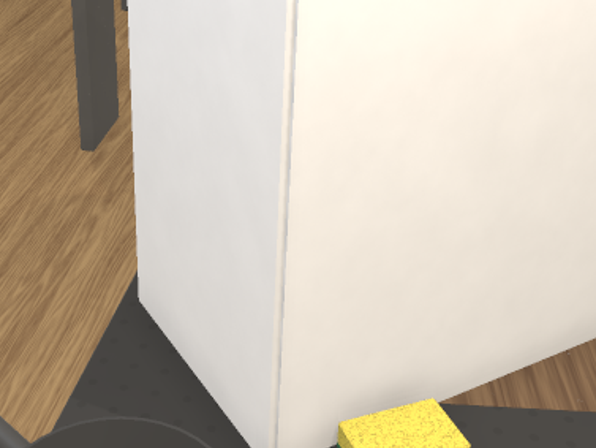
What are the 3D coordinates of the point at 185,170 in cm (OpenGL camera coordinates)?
(-10.7, 5.1, -94.9)

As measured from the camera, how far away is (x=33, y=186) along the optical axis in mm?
2773

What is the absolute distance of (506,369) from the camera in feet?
3.592

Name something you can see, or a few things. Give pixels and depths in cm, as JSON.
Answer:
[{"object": "sponge", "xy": [402, 447], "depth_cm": 95.7}]

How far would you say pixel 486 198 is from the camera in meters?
0.938

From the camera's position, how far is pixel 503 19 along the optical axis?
837mm

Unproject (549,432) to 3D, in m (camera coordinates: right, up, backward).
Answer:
(0.244, -0.203, -1.031)

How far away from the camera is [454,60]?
829 millimetres

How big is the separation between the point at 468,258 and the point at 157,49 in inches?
13.94

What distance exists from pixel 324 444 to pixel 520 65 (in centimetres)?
40.0

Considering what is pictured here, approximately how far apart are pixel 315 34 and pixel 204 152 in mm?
207

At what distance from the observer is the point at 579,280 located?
1087 millimetres

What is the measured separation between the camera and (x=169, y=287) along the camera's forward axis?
106.7cm

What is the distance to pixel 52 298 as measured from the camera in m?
2.350
